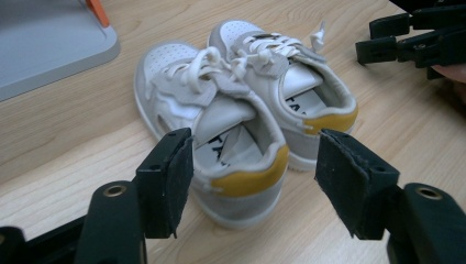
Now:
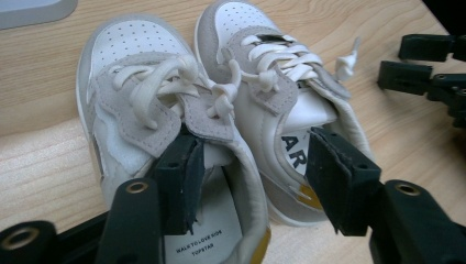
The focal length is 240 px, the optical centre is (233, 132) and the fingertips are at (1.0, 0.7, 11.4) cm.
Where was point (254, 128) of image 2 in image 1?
[263, 92]
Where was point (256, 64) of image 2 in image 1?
[256, 51]
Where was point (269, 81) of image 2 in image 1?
[266, 56]
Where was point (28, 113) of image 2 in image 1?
[103, 122]
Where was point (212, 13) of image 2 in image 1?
[218, 31]
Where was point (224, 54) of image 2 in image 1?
[233, 49]
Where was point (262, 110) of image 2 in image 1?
[266, 79]
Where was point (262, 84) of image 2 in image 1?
[261, 59]
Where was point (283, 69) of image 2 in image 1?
[274, 51]
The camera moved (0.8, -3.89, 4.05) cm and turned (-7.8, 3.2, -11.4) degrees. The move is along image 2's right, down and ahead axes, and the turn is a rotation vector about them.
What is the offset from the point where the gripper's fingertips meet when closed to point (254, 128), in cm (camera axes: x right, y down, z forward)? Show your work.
Same point in image 1: (263, 92)
Lens distortion: small
With the camera's turn undone = (263, 92) rotated by (7.8, -3.2, 11.4) degrees = (261, 64)
Disparity in y = 64 - 128 = -64 px
Pixels from centre = 64 - 132 = -68 px
Depth = (focal length * move down - pixels from centre * move ahead) / disparity = (240 * (-3.89) - (-68) * 4.05) / (-64) = (-933.6 - (-275.4)) / (-64) = -658.2 / (-64) = 10.3 cm
Right of the camera = (x - centre x) * depth / focal length = (254 - 233) * 10.3 / 240 = 0.9 cm
Down from the camera = (y - centre y) * depth / focal length = (128 - 132) * 10.3 / 240 = -0.2 cm
From the fingertips = (right, down, depth) - fingertips = (0.9, -0.2, 10.3) - (1.0, 0.7, 11.4) = (-0.1, -0.9, -1.1) cm
Would closing now pinch that exact spot? maybe
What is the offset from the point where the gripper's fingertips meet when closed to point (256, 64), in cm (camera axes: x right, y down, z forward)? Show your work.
Same point in image 1: (256, 51)
Lens distortion: small
With the camera's turn undone = (256, 51) rotated by (7.8, -3.2, 11.4) degrees = (263, 19)
Disparity in y = 19 - 64 = -45 px
Pixels from centre = 19 - 132 = -113 px
Depth = (focal length * move down - pixels from centre * move ahead) / disparity = (240 * (-3.89) - (-113) * 4.05) / (-45) = (-933.6 - (-457.65)) / (-45) = -475.95 / (-45) = 10.6 cm
Right of the camera = (x - centre x) * depth / focal length = (256 - 233) * 10.6 / 240 = 1.0 cm
Down from the camera = (y - centre y) * depth / focal length = (64 - 132) * 10.6 / 240 = -3.0 cm
From the fingertips = (right, down, depth) - fingertips = (1.0, -3.0, 10.6) - (1.0, 0.7, 11.4) = (0.0, -3.7, -0.8) cm
Would closing now pinch that exact spot? no
